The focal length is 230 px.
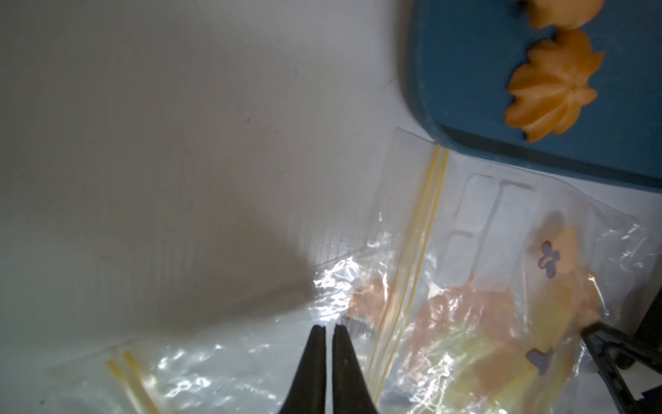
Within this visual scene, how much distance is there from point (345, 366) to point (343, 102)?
3.31 inches

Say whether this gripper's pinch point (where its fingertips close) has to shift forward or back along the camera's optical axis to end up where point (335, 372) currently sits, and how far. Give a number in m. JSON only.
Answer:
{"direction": "back", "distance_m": 0.024}

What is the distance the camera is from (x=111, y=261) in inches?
3.22

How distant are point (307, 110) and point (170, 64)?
44 millimetres

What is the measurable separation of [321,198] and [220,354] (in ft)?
0.258

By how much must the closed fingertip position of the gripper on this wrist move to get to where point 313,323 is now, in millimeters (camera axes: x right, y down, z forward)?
(-8, 2, 16)

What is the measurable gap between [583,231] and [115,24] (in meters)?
0.252

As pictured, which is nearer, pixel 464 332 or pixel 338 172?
pixel 338 172

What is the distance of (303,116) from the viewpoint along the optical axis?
8.5 cm

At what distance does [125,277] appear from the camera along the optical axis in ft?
0.277

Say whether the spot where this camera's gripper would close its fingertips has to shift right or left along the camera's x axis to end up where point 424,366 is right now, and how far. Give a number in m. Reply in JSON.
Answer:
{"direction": "right", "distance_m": 0.057}

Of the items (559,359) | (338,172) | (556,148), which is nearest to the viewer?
(338,172)

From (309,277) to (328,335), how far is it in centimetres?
3.2

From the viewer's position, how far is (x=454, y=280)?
0.130 m

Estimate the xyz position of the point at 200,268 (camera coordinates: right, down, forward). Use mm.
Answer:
(-51, 23, 91)

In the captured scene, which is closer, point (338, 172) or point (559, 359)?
point (338, 172)

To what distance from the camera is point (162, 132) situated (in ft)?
0.247

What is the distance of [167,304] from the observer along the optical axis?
0.298 ft

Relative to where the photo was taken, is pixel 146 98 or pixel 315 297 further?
pixel 315 297

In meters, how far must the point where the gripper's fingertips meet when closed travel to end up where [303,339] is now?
0.024

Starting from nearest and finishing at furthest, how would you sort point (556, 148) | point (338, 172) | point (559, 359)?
point (338, 172), point (556, 148), point (559, 359)

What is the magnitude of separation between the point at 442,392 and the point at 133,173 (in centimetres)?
20.1

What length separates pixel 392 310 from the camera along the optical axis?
0.401 ft

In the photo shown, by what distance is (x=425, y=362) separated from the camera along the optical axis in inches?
5.48

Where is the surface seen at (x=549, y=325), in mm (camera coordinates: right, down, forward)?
(162, 83, 170)

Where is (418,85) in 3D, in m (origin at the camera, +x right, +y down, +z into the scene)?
(0.032, -0.041, 0.084)

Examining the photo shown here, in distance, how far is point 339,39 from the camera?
81 mm
